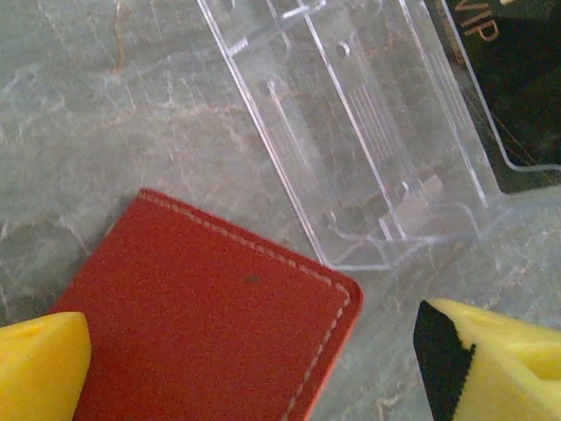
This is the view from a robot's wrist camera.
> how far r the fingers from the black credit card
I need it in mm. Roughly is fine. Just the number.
124
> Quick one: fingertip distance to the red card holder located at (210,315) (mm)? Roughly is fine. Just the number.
10
